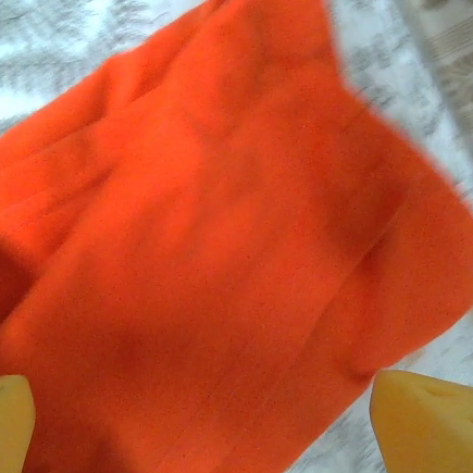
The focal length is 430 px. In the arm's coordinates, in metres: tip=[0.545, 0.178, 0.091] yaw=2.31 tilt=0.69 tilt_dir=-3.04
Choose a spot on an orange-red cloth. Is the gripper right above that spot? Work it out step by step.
Orange-red cloth: at (207, 244)
Where the gripper would land: (136, 359)
Error right in the picture: about 0.024 m
Error up in the picture: about 0.037 m
Picture right, in the arm's axes = (cos(yaw), sin(yaw)) = (cos(2.31), sin(2.31)) = (-0.674, 0.739)
Picture up, in the arm's axes = (-sin(yaw), cos(yaw)) = (-0.739, -0.674)
Move = error right * picture right + error up * picture up = 0.024 * (-0.674, 0.739) + 0.037 * (-0.739, -0.674) = (-0.044, -0.007) m
Target = tip + move = (0.545, 0.178) + (-0.044, -0.007) = (0.501, 0.171) m
Distance to move = sqrt((-0.044)^2 + (-0.007)^2) = 0.045 m
Lined up (within 0.02 m)? 0.045 >= 0.02, so no
